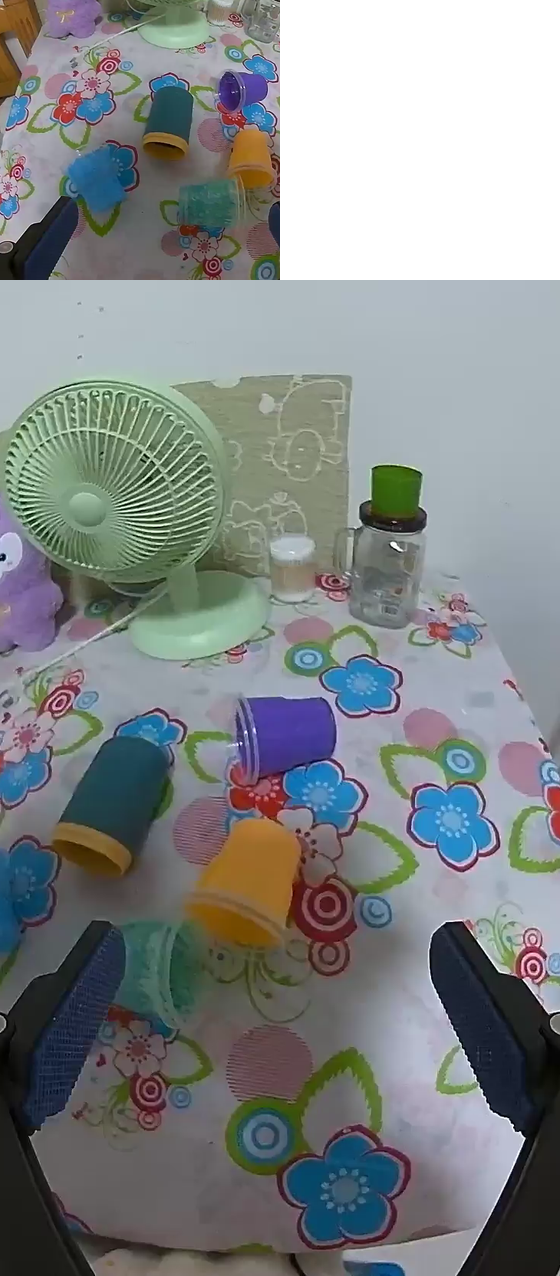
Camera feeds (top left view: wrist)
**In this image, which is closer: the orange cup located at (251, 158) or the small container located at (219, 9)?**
orange cup

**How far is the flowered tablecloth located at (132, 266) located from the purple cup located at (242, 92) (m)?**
0.310

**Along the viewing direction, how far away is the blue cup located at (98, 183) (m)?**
0.281

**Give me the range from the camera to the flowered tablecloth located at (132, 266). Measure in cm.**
27.7

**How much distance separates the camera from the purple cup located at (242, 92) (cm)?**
35.9

